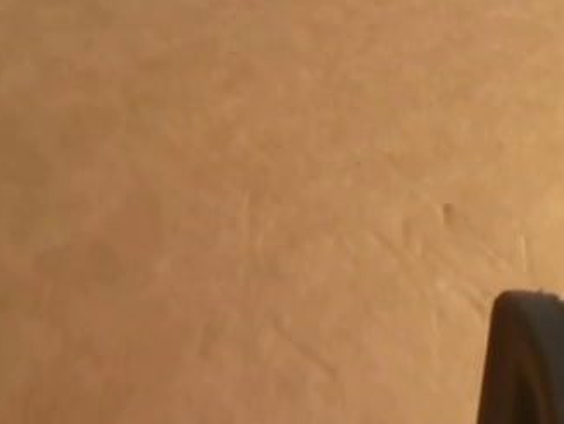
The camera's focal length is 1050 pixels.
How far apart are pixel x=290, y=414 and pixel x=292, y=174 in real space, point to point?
My estimate is 54 mm.
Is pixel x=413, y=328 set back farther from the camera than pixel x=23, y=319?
Yes
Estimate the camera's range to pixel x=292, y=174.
The depth is 209 mm.
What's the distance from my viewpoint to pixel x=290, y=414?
Approximately 173 mm.
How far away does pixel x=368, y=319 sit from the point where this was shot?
Roughly 193 mm.
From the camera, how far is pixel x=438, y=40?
Roughly 259 mm from the viewpoint.
